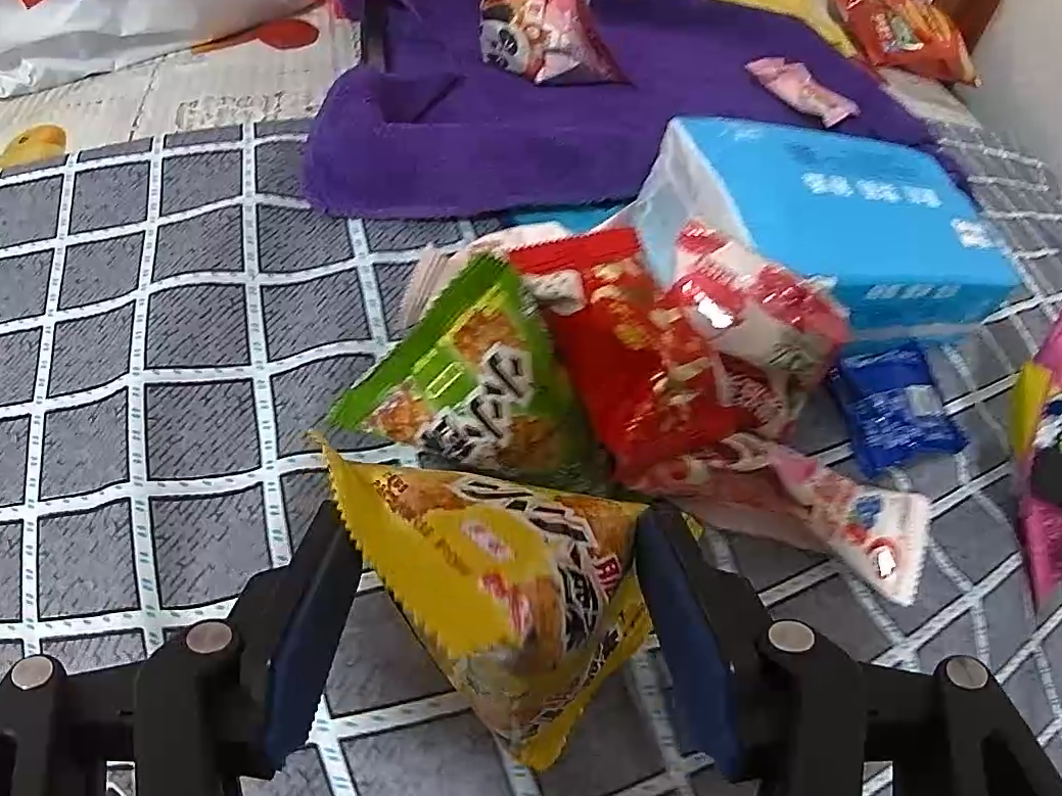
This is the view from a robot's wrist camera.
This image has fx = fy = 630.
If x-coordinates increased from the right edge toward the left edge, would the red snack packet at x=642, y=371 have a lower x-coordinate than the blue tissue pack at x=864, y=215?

no

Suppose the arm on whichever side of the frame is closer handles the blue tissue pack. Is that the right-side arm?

yes

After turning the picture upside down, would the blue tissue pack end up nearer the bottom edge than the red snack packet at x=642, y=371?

yes

